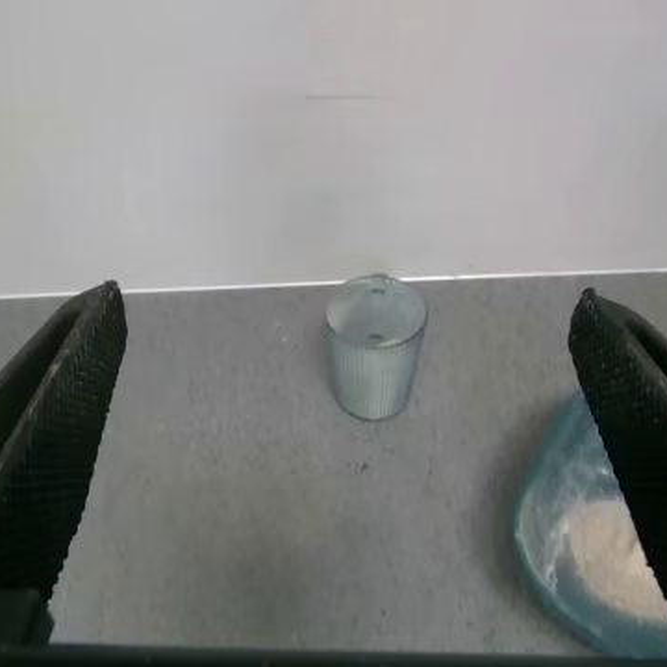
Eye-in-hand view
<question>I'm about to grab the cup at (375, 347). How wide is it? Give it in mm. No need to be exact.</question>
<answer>About 73 mm.</answer>
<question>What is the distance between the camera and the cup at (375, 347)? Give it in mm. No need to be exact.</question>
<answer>Its depth is about 460 mm.</answer>
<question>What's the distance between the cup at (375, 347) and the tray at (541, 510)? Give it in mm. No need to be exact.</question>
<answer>It's about 169 mm.</answer>
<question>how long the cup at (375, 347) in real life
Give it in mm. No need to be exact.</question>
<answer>128 mm.</answer>
